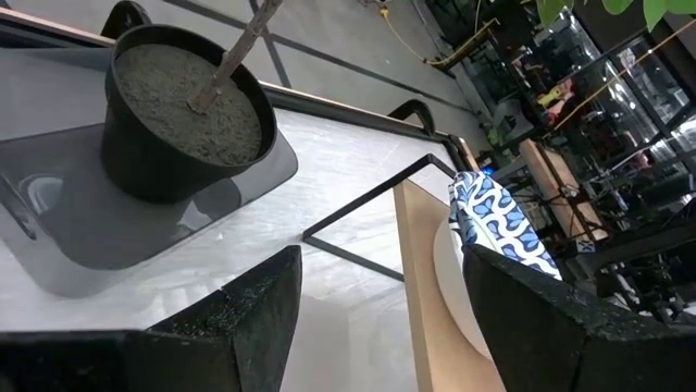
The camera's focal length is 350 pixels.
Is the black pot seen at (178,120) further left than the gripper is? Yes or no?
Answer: Yes.
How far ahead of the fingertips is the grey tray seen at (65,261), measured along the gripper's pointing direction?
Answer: 65 mm.
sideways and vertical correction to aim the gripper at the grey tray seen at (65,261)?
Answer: 162 mm to the left, 39 mm down.
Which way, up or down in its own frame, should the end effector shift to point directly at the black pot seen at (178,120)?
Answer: Up.
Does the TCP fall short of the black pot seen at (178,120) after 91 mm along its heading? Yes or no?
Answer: Yes.
